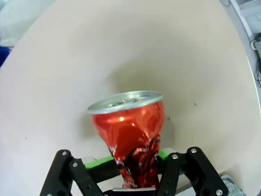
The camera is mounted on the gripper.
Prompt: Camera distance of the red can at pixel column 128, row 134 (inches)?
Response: 3.8 inches from the camera.

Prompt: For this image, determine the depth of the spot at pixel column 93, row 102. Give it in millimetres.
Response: 153 millimetres.

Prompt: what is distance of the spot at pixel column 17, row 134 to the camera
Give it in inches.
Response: I'd say 6.6 inches.

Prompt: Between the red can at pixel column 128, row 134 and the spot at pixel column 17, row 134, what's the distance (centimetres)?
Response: Roughly 18.1 centimetres.

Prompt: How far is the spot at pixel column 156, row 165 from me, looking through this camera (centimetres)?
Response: Maybe 10.3 centimetres.

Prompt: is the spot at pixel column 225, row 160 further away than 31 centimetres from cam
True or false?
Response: false

